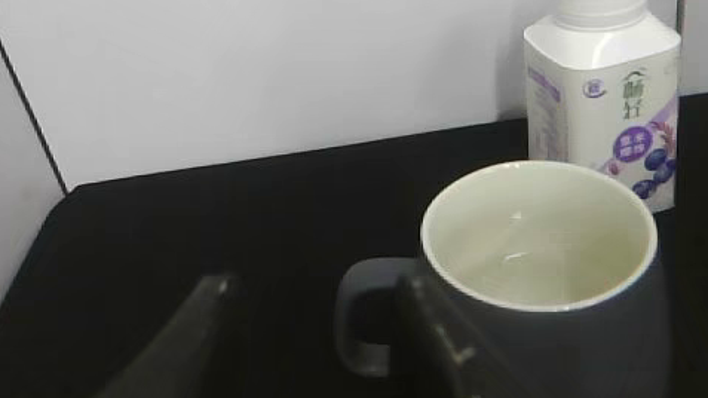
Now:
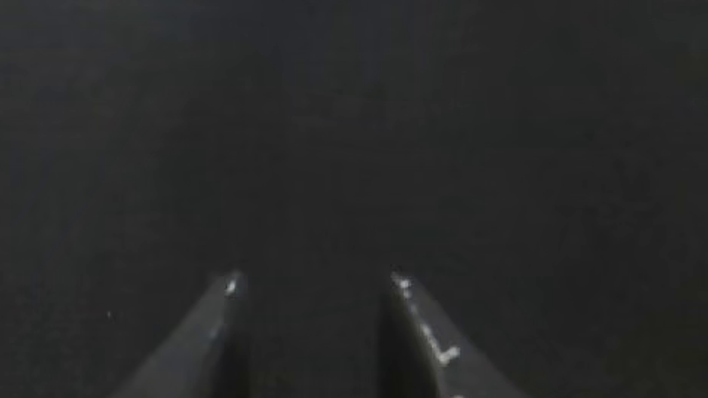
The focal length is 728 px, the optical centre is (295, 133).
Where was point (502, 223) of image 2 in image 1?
out of view
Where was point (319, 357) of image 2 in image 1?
out of view
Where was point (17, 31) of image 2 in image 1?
out of view
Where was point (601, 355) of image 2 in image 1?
out of view
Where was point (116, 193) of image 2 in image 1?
out of view
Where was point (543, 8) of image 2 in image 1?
out of view
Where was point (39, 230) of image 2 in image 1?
out of view
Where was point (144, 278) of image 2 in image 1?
out of view
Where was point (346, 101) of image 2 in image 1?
out of view
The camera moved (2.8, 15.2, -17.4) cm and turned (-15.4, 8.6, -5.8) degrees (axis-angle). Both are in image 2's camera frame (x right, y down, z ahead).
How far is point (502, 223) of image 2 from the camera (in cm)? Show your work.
Same point in image 1: out of view, so can't triangulate
Estimated depth ≈ 33.3 cm
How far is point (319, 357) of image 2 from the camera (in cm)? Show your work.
Same point in image 1: out of view, so can't triangulate
Estimated depth ≈ 29.1 cm
